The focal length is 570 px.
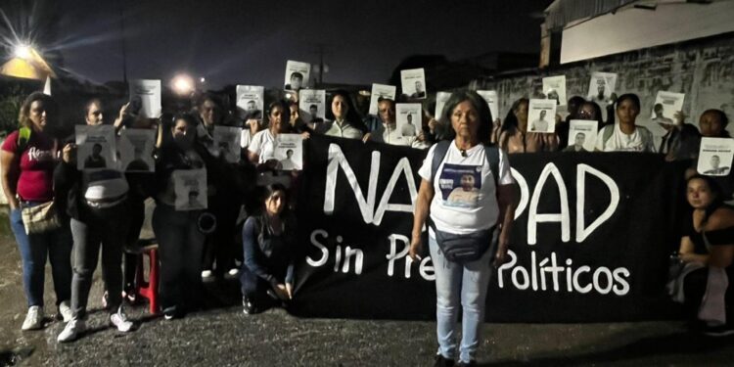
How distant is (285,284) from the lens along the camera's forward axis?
4238mm

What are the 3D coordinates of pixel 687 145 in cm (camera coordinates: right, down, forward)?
(255, -30, 455)

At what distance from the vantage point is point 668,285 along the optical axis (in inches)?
167

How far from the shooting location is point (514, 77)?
1328 centimetres

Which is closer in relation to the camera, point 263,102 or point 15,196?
point 15,196

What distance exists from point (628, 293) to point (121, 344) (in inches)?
141

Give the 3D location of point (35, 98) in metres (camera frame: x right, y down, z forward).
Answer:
(-2.19, -0.56, 3.79)

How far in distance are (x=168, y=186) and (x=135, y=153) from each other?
1.10 feet

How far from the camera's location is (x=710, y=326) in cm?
412

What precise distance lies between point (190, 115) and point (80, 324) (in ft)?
5.32

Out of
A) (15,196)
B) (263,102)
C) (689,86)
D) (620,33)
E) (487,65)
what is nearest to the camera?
(15,196)

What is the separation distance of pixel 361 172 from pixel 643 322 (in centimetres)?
240

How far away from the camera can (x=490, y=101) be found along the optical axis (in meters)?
4.45

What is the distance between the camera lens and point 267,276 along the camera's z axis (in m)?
4.24

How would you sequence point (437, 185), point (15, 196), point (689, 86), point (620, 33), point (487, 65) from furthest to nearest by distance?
1. point (487, 65)
2. point (620, 33)
3. point (689, 86)
4. point (15, 196)
5. point (437, 185)

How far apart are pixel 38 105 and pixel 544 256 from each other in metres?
3.67

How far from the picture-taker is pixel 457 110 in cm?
321

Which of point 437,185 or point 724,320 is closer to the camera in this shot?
point 437,185

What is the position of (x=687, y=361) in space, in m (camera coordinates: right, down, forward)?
(2.09, 1.16, 3.74)

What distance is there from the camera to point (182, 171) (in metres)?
4.08

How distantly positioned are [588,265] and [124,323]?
11.0 feet

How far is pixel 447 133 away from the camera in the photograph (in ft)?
11.0

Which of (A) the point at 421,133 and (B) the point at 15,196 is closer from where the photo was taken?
(B) the point at 15,196
